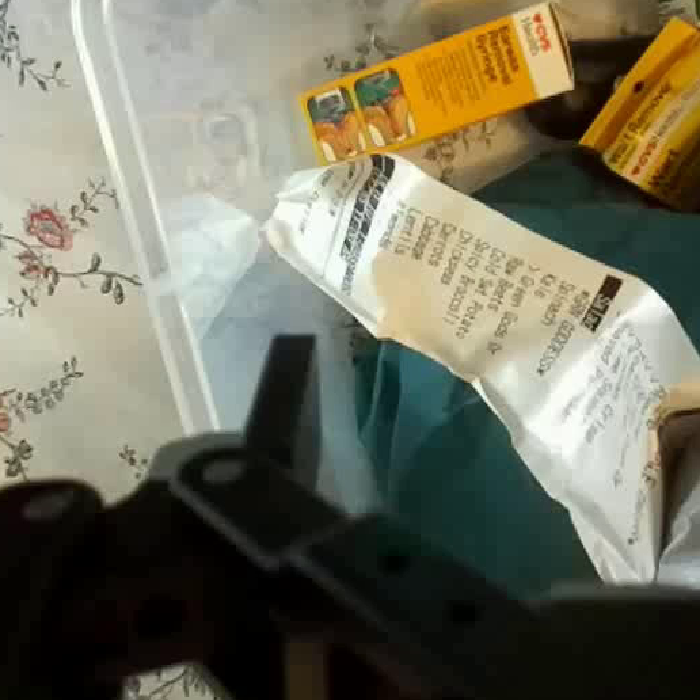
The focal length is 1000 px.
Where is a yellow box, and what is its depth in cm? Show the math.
Location: (486, 69)
Edge pixels: (310, 136), (563, 42)
Apparent size = sqrt((563 - 310)**2 + (136 - 42)**2) = 270 px
Real size ~ 13.2 cm
Depth = focal length * real size / apparent size = 1000 * 13.2 / 270 = 48.9 cm
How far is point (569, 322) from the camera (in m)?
0.348
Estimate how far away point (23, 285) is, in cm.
53.6
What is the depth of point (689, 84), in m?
0.502
